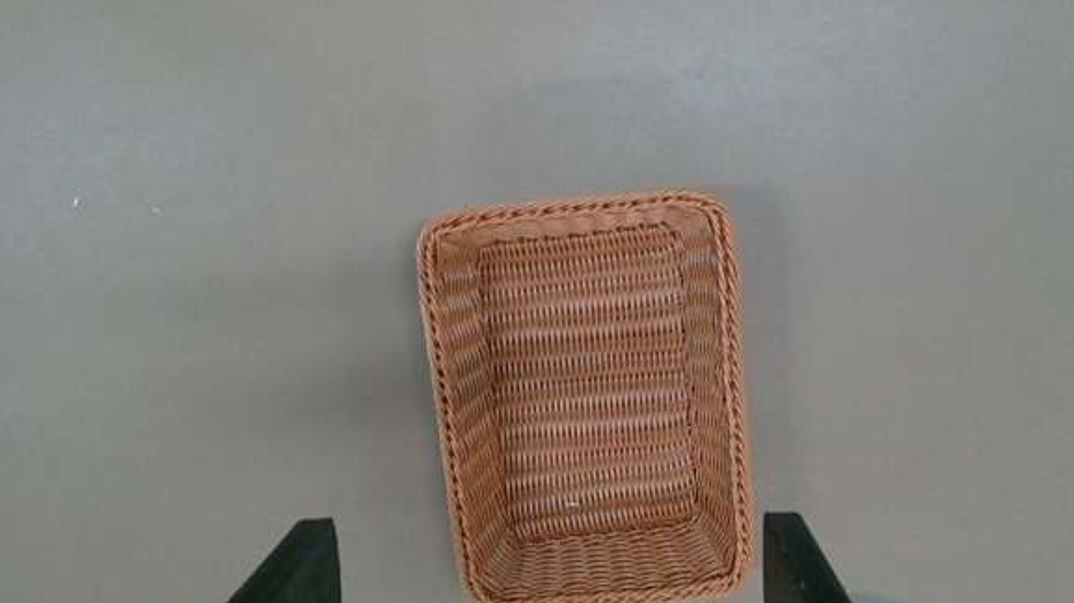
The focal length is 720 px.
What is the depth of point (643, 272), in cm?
60.0
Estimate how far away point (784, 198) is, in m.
0.592
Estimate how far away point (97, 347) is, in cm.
61.9
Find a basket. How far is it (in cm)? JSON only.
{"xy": [581, 319], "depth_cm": 60.7}
